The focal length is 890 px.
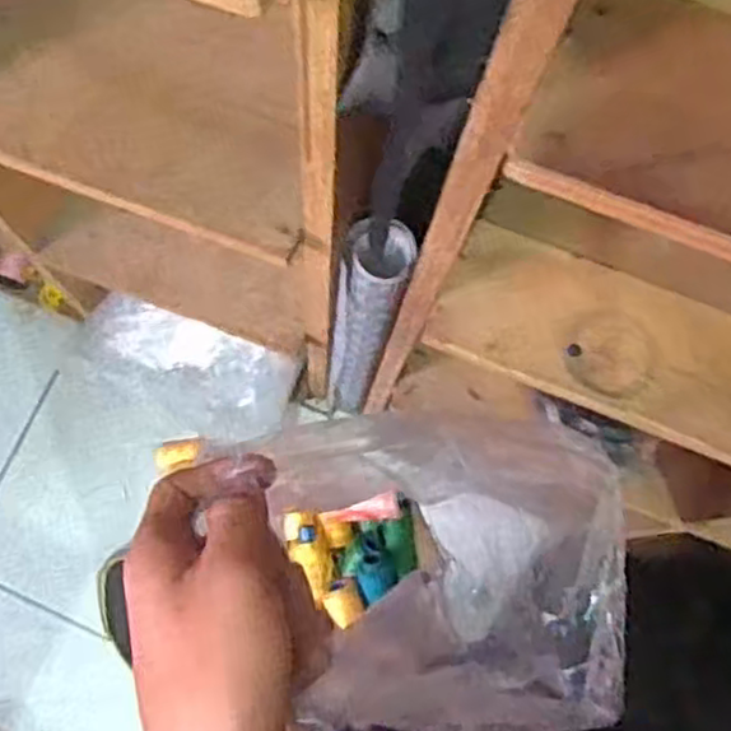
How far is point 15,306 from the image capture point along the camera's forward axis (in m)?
1.332

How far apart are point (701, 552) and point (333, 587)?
0.508 meters

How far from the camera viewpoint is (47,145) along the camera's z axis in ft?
2.199

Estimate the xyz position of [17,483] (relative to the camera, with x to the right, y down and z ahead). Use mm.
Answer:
(-496, 163, 1246)

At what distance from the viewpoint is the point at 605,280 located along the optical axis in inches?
27.36

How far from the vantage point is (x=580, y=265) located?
2.284ft

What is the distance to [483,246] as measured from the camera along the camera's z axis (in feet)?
2.296

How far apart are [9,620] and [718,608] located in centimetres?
92.2

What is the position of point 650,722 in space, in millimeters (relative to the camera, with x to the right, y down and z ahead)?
(266, 335, 894)

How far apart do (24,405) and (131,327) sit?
412 millimetres

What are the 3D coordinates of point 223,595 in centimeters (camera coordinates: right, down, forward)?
(-4.7, 7.4, 29.3)

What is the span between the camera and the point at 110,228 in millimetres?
944

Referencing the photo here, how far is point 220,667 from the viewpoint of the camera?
0.282 metres

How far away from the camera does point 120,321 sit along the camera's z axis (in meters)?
1.062

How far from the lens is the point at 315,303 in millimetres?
941
